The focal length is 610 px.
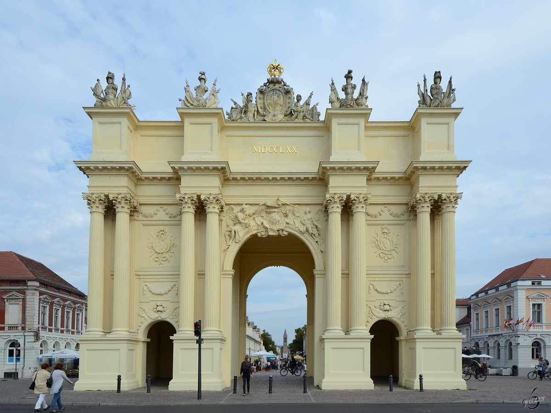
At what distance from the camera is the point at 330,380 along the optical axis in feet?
84.6

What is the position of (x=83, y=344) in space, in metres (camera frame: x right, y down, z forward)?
(-8.27, 5.96, 26.31)

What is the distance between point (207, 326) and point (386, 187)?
10.6m

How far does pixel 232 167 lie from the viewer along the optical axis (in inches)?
1145

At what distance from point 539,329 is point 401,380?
103ft

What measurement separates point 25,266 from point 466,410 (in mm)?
41774

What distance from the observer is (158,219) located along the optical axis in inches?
1134

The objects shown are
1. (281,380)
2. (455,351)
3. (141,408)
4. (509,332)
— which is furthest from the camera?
(509,332)

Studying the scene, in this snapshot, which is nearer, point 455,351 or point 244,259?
point 455,351

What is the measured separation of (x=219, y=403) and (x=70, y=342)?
4029 cm

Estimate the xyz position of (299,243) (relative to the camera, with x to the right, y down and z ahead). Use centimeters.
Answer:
(134, 210, 3475)

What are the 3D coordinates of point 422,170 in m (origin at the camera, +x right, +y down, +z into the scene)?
(6.63, -1.62, 27.55)

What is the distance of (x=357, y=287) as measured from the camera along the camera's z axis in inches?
1072

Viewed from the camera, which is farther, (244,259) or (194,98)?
(244,259)

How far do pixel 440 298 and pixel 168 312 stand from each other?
12.4 metres

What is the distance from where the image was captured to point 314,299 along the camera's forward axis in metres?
28.4

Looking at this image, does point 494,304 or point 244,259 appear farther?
point 494,304

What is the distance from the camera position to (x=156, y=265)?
93.5 feet

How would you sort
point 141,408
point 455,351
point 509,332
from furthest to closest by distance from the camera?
point 509,332 > point 455,351 > point 141,408

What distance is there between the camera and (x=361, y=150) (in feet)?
92.1

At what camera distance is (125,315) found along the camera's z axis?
27.1 m

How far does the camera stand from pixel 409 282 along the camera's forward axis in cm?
2838

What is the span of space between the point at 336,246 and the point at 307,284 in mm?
9137
